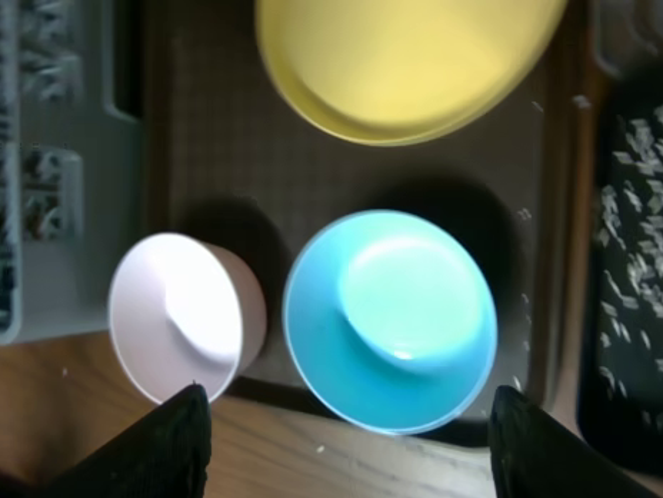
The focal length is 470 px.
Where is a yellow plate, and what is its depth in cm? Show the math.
Pixel: (392, 69)
Edge pixels: (269, 72), (527, 72)
Size in the image = 527 − 269 = 258 px
Physical size ≈ 15.8 cm
Distance = focal length × physical size ÷ size in the image = 470 × 15.8 ÷ 258 = 28.8 cm
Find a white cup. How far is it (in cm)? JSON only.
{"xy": [187, 305], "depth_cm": 35.9}
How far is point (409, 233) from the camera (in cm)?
26.9
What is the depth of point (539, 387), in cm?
25.7
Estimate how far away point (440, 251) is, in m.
0.267
